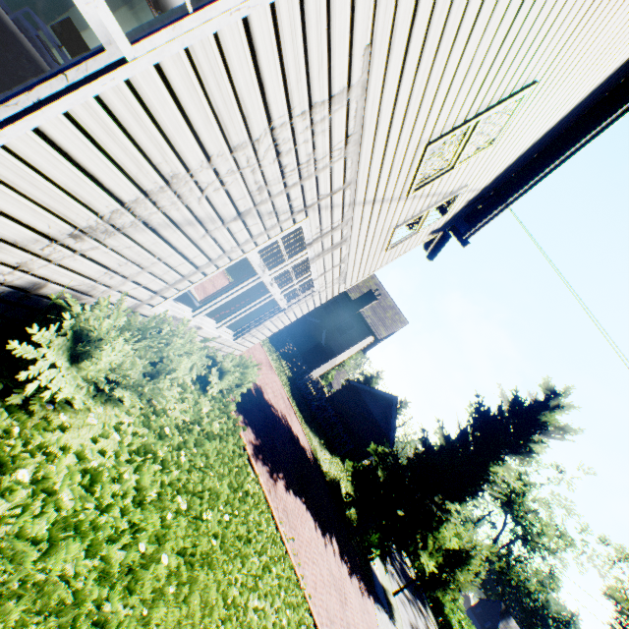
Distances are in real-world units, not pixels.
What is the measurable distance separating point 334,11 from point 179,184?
1428 millimetres

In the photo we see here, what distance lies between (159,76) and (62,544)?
9.59ft

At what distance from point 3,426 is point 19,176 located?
166 cm

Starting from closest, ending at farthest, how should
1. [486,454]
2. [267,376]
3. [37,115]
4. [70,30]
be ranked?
[37,115], [70,30], [267,376], [486,454]

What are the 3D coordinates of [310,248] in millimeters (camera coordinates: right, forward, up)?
(-62, 4398, 928)

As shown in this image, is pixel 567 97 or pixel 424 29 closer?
pixel 424 29

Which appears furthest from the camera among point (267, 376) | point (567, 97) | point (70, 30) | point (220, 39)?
point (267, 376)

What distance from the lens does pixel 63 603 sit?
6.23 ft

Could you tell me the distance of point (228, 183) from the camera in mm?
2516

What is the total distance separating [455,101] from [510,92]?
1.06m

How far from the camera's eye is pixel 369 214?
4.54 metres

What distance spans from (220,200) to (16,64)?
422 cm

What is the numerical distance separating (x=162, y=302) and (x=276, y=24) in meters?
2.75

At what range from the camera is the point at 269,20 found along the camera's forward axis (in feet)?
5.46

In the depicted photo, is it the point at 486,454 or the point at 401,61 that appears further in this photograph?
the point at 486,454

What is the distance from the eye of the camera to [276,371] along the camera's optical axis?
721 inches

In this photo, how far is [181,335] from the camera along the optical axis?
3.80 metres

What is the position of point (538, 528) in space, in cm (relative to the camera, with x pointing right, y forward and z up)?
(2790, 3925, -2668)

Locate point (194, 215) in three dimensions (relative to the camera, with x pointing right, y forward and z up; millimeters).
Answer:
(-1003, 2621, 823)

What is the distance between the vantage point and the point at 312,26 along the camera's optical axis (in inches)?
71.2

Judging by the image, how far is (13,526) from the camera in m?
1.76

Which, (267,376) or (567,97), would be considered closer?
(567,97)

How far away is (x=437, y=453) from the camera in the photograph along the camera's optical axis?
16.7 meters
